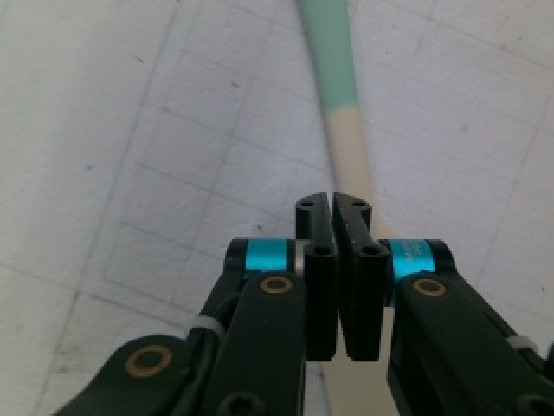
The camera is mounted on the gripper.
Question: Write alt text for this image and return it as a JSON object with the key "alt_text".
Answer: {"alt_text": "Black robotic gripper with blue details over a long mint-green and cream object on a pale surface with faint lines"}

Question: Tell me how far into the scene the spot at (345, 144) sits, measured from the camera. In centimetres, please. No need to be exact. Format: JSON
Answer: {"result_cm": 12}

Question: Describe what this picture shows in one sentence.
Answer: A black robot gripper with bright blue accents is seen above a long mint-green and cream utensil-like object lying on a whitish surface marked with faint grid lines.

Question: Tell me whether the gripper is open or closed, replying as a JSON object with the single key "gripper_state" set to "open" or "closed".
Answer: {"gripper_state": "closed"}

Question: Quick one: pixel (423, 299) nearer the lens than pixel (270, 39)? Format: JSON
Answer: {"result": true}

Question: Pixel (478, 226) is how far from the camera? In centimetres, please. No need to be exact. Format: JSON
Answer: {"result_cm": 12}

